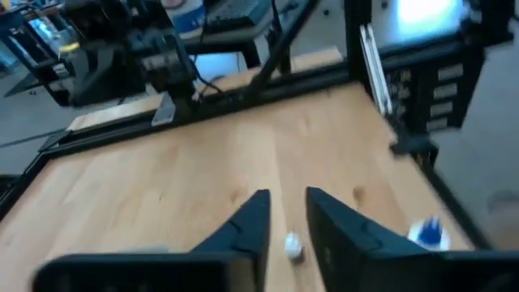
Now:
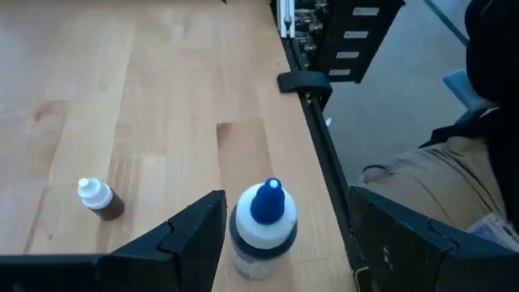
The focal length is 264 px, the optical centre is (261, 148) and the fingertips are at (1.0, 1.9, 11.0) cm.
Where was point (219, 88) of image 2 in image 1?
[346, 163]
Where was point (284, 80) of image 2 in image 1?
[396, 148]
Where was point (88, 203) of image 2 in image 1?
[291, 254]
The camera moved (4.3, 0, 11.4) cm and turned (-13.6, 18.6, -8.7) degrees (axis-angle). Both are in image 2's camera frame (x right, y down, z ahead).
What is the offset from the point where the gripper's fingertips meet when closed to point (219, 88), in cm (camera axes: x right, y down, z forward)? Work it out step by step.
Same point in image 1: (346, 163)
Lens distortion: small
Without the rotation = (346, 163) rotated by (13.6, -18.6, 8.7) degrees = (260, 106)
Disparity in x = 260 - 219 = 41 px
Pixels from centre = 260 - 261 = -1 px
Depth = (focal length × move right - pixels from centre × move ahead) / disparity = (264 × 4.3 - (-1) × 11.4) / 41 = (1135.2 - (-11.4)) / 41 = 1146.6 / 41 = 28.0 cm
Right of the camera = (x - centre x) × depth / focal length = (219 - 261) × 28.0 / 264 = -4.5 cm
Down from the camera = (y - centre y) × depth / focal length = (88 - 148) × 28.0 / 264 = -6.4 cm
Offset = (right, down, depth) - fingertips = (-4.5, -6.4, 28.0) - (1.0, 1.9, 11.0) = (-5.5, -8.3, 17.0) cm
Would closing now pinch that exact spot? no
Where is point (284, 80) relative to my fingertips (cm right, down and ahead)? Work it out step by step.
Same point in image 1: (396, 148)
Lens distortion: small, but there's too little parallax to triangulate reliably
Estimated depth ≈ 28.9 cm
Right of the camera = (x - centre x) × depth / focal length = (284 - 261) × 28.9 / 264 = 2.5 cm
Down from the camera = (y - centre y) × depth / focal length = (80 - 148) × 28.9 / 264 = -7.4 cm
Offset = (right, down, depth) - fingertips = (2.5, -7.4, 28.9) - (1.0, 1.9, 11.0) = (1.5, -9.3, 17.9) cm
Would closing now pinch that exact spot? no
